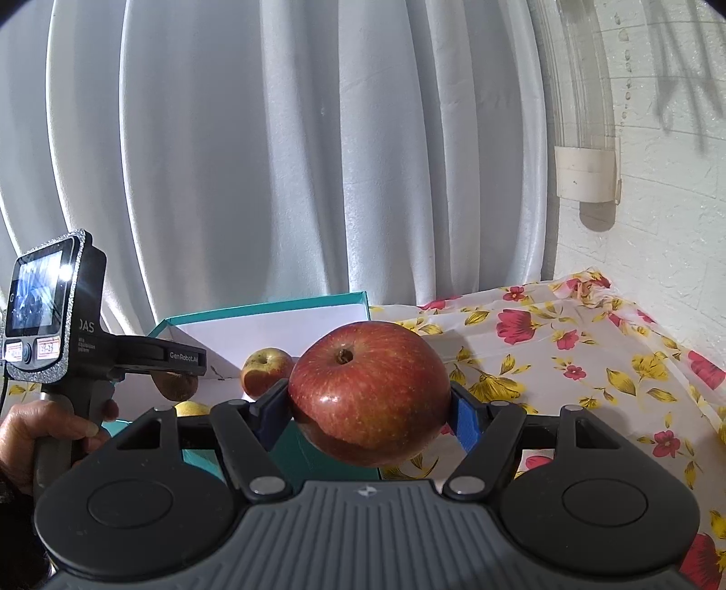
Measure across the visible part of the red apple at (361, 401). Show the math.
Real span: about 5.4 cm
Edges: (309, 441), (432, 348)
Span in the image = sqrt((432 - 309)^2 + (441 - 348)^2) = 154 px
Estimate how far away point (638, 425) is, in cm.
26.2
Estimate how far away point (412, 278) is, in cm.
57.7
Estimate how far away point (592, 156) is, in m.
0.360
